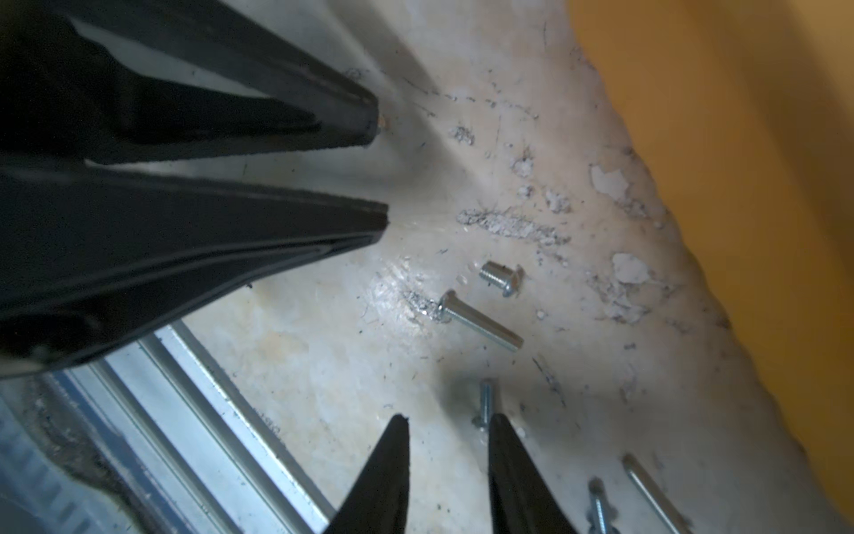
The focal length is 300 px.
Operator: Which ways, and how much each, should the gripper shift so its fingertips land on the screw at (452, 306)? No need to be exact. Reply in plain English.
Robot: It's 0 inches to the right, 1 inch up and 1 inch forward.
